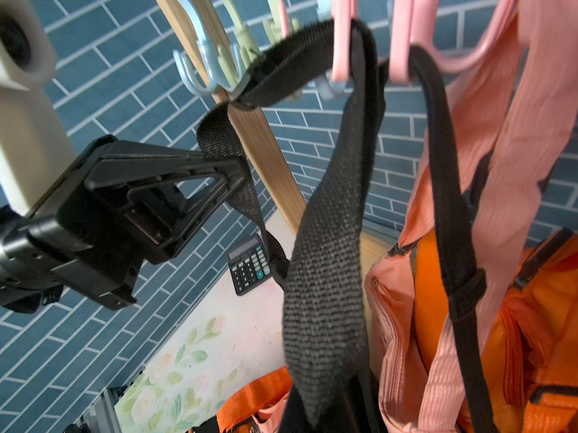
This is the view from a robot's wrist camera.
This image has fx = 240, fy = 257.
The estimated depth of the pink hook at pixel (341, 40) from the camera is 9 centimeters.
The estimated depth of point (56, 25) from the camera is 46 centimeters.
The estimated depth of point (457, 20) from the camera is 29 centimeters.
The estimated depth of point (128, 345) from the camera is 68 centimeters.
